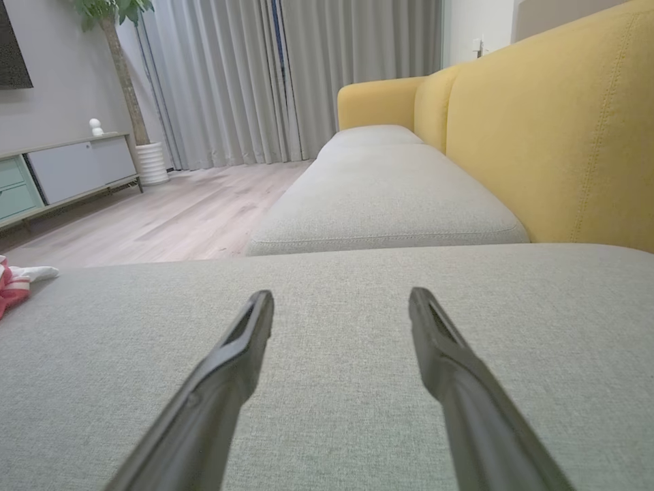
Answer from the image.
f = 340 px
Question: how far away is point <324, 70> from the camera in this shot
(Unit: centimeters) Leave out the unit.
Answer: 349.4

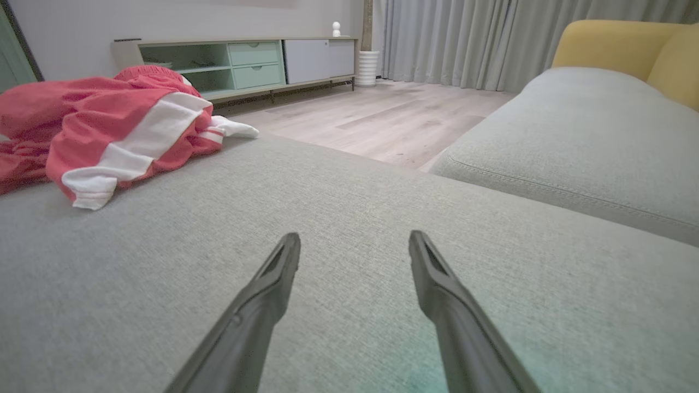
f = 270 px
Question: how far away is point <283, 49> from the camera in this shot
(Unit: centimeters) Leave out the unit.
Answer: 208.6

